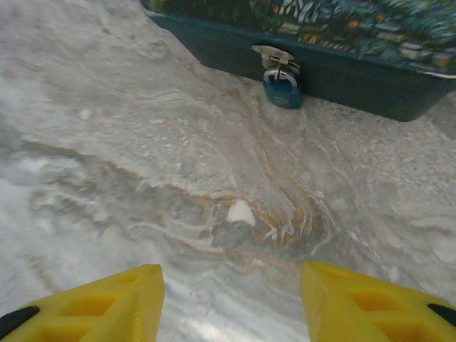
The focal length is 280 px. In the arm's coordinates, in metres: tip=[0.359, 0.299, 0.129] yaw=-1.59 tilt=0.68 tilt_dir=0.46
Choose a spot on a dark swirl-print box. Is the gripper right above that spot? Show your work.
Dark swirl-print box: at (335, 68)
Spot straight below the gripper: (286, 241)
Offset right in the picture ≈ 0.037 m
Offset up in the picture ≈ 0.089 m
Picture right, in the arm's axes = (cos(yaw), sin(yaw)) = (cos(-1.59), sin(-1.59)) = (-0.019, -1.000)
Picture up, in the arm's axes = (-sin(yaw), cos(yaw)) = (1.000, -0.019)
Move = offset right × picture right + offset up × picture up = 0.037 × (-0.019, -1.000) + 0.089 × (1.000, -0.019) = (0.088, -0.039) m
Target = tip + move = (0.359, 0.299) + (0.088, -0.039) = (0.447, 0.260) m
Distance to move = √(0.088² + (-0.039)²) = 0.096 m
Lined up (within 0.02 m)? 0.096 ≥ 0.02, so no
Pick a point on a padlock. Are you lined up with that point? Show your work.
Padlock: at (283, 91)
Spot straight below the gripper: (286, 241)
Offset right in the picture ≈ 0.006 m
Offset up in the picture ≈ 0.096 m
Picture right, in the arm's axes = (cos(yaw), sin(yaw)) = (cos(-1.59), sin(-1.59)) = (-0.019, -1.000)
Picture up, in the arm's axes = (-sin(yaw), cos(yaw)) = (1.000, -0.019)
Move = offset right × picture right + offset up × picture up = 0.006 × (-0.019, -1.000) + 0.096 × (1.000, -0.019) = (0.096, -0.008) m
Target = tip + move = (0.359, 0.299) + (0.096, -0.008) = (0.455, 0.291) m
Distance to move = √(0.096² + (-0.008)²) = 0.096 m
Lined up (within 0.02 m)? 0.096 ≥ 0.02, so no
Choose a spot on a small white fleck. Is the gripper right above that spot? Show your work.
Small white fleck: at (241, 212)
Spot straight below the gripper: (286, 241)
Offset right in the picture ≈ -0.032 m
Offset up in the picture ≈ 0.020 m
Picture right, in the arm's axes = (cos(yaw), sin(yaw)) = (cos(-1.59), sin(-1.59)) = (-0.019, -1.000)
Picture up, in the arm's axes = (-sin(yaw), cos(yaw)) = (1.000, -0.019)
Move = offset right × picture right + offset up × picture up = -0.032 × (-0.019, -1.000) + 0.020 × (1.000, -0.019) = (0.021, 0.032) m
Target = tip + move = (0.359, 0.299) + (0.021, 0.032) = (0.380, 0.331) m
Distance to move = √(0.021² + 0.032²) = 0.038 m
Lined up (within 0.02 m)? 0.038 ≥ 0.02, so no
